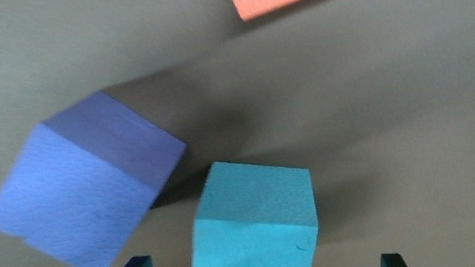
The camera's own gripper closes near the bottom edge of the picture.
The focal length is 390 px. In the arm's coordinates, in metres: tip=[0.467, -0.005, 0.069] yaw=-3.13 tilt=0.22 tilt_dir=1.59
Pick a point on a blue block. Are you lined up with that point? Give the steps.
Blue block: at (256, 218)
Where the gripper would land: (269, 233)
Error right in the picture ≈ -0.006 m
Error up in the picture ≈ 0.006 m
Picture right, in the arm's axes = (cos(yaw), sin(yaw)) = (cos(-3.13), sin(-3.13)) = (-1.000, -0.012)
Picture up, in the arm's axes = (-sin(yaw), cos(yaw)) = (0.012, -1.000)
Move = error right · picture right + error up · picture up = -0.006 · (-1.000, -0.012) + 0.006 · (0.012, -1.000) = (0.006, -0.006) m
New position = tip + move = (0.467, -0.005) + (0.006, -0.006) = (0.473, -0.011) m
Distance to move = √(0.006² + (-0.006)²) = 0.008 m
Lined up (within 0.02 m)? 0.008 < 0.02, so yes
